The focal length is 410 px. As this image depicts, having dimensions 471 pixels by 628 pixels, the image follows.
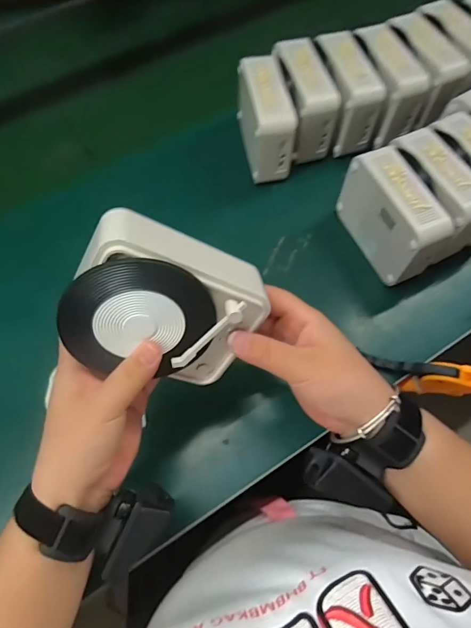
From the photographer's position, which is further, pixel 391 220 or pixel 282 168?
pixel 282 168

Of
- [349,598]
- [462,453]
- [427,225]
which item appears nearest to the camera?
[349,598]

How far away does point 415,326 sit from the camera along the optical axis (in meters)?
0.462

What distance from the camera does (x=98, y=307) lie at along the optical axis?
0.262 metres

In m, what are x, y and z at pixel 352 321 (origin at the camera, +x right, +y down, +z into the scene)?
(0.133, 0.009, 0.464)

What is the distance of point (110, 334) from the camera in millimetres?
274

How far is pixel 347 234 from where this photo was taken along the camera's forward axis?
50.6 cm

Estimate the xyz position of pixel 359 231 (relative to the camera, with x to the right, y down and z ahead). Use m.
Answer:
(0.147, -0.098, 0.483)

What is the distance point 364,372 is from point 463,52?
1.458ft

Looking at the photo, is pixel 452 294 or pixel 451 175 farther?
pixel 452 294

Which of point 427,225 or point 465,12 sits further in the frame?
point 465,12

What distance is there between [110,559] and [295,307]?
235mm

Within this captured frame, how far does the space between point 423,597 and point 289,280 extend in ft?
1.047

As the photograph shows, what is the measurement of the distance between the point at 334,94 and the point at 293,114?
0.192 ft

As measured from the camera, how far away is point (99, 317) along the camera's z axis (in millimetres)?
266

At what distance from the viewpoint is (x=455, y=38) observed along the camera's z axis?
504mm

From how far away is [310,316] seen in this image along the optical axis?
0.317m

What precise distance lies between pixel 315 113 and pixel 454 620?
480 millimetres

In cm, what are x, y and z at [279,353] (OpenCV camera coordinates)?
(3.2, 2.8, 29.4)

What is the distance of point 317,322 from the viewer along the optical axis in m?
0.315

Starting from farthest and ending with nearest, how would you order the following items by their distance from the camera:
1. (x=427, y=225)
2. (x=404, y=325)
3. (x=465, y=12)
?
1. (x=465, y=12)
2. (x=404, y=325)
3. (x=427, y=225)

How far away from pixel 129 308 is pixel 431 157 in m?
0.358

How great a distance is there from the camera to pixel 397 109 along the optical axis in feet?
1.646
